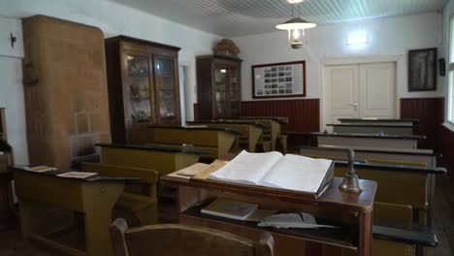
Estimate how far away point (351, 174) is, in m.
1.11
